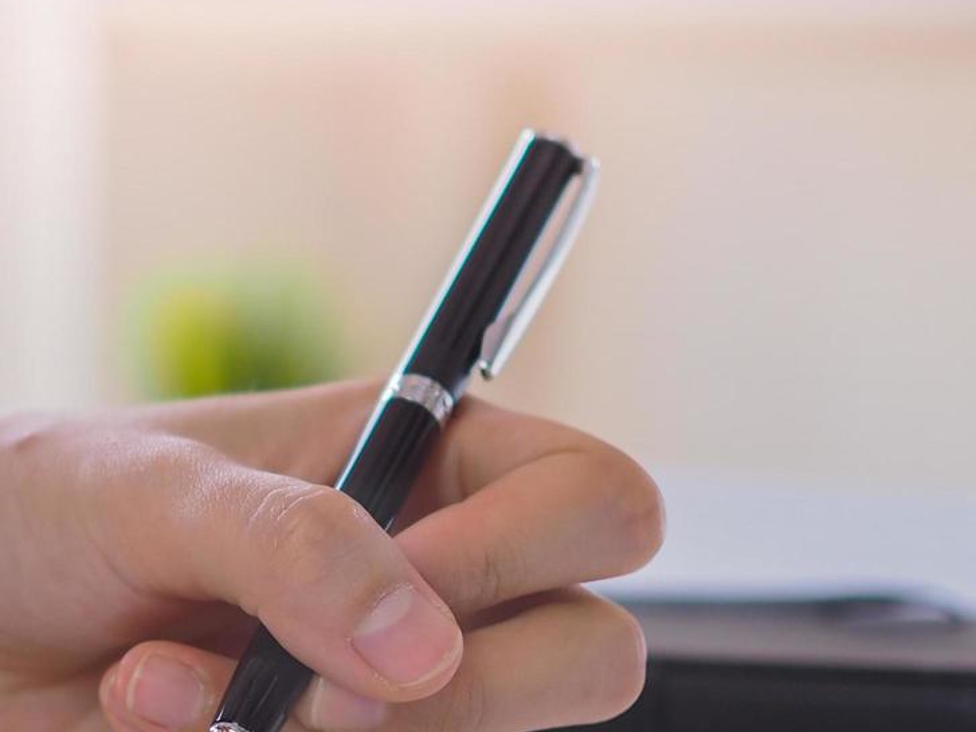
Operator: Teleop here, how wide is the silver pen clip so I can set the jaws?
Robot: 0.4 cm
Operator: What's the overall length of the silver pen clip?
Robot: 4.2 cm
